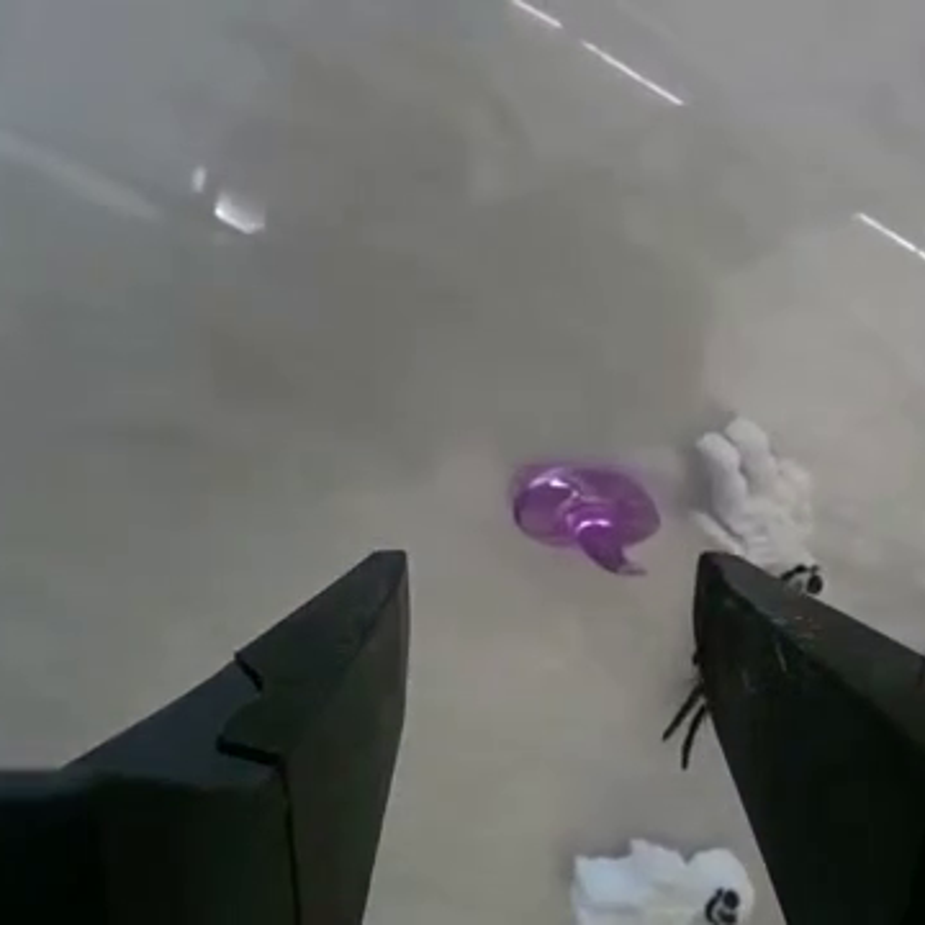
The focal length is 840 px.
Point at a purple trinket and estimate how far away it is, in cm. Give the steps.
Position in the image: (581, 510)
Edge pixels: (518, 480), (651, 536)
Apparent size = √((651 - 518)² + (536 - 480)²) = 144 px
True size ≈ 2.5 cm
Distance = focal length × true size / apparent size = 840 × 2.5 / 144 = 14.6 cm
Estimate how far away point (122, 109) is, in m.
0.110
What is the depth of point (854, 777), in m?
0.071
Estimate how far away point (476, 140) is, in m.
0.118
